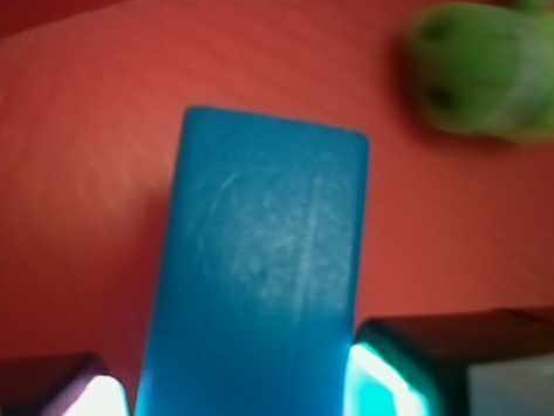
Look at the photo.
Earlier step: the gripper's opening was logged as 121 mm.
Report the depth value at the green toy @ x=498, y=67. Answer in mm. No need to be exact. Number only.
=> 93
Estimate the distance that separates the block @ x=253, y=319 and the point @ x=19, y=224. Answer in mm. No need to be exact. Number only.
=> 59
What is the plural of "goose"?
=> Geese
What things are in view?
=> A blue block, a blurry green object, a red surface and parts of the gripper are in view.
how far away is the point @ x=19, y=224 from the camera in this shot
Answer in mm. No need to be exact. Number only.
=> 80
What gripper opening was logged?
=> The logged gripper opening was 121 mm.
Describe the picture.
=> A blue rectangular block lies on a red surface near the gripper's jaws, with a blurry green object in the upper right corner.
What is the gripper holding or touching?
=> The blue block is between the gripper's jaws, but it isn't clear whether they are touching it.
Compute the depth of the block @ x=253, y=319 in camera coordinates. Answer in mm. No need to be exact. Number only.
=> 64
